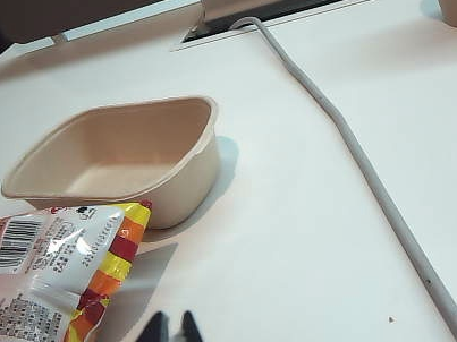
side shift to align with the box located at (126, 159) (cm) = 8 left
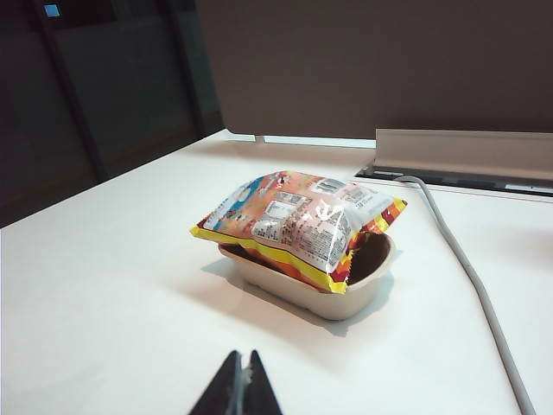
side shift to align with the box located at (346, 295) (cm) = 6 right
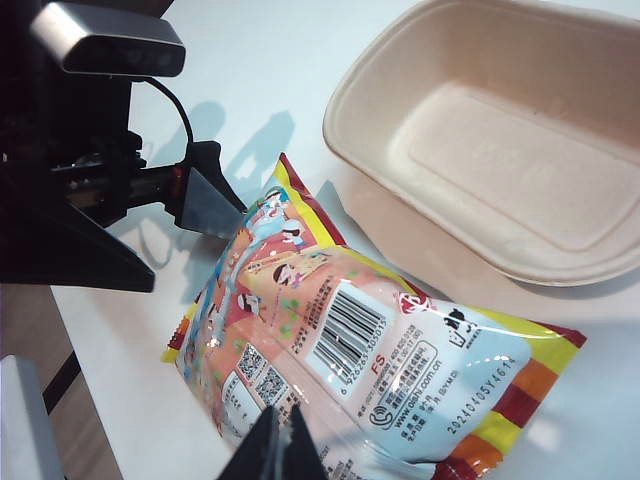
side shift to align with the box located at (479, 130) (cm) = 9 right
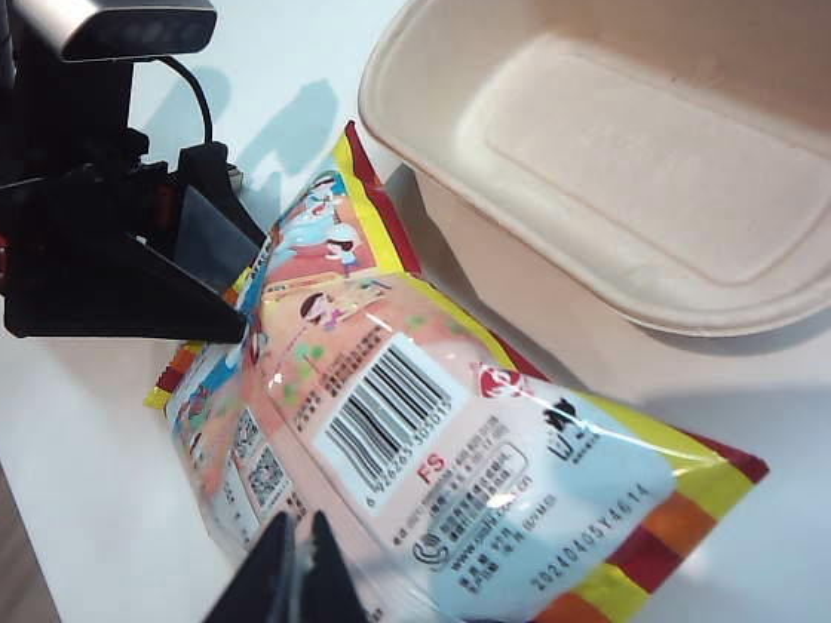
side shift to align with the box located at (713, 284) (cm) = 11 right
